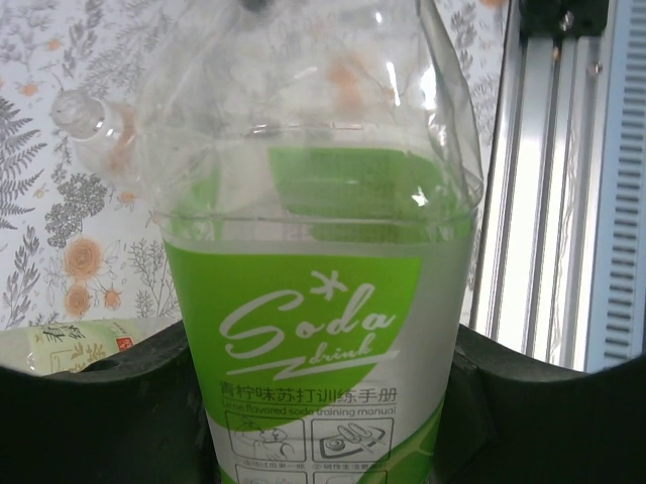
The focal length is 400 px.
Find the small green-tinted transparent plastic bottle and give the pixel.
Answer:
(321, 233)

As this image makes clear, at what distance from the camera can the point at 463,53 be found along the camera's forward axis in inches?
14.70

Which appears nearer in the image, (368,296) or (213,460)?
(368,296)

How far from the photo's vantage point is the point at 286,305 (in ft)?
0.201

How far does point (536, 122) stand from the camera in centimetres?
35.5

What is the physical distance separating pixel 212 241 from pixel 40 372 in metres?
0.210

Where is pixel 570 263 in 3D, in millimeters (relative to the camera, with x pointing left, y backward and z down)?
(-213, -332, 18)

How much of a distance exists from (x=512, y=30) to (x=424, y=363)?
0.409m

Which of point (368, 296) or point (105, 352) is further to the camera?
point (105, 352)

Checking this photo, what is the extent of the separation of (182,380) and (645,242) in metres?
0.390

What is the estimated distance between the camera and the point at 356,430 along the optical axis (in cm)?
7.2

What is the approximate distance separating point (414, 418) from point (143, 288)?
0.365 m

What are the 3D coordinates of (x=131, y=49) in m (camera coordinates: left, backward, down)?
(0.206, -0.429, -0.212)

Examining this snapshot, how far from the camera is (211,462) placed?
9.5 cm

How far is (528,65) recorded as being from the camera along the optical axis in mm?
364

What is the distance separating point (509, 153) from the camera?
13.93 inches

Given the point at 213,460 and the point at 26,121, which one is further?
the point at 26,121

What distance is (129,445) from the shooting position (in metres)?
0.062
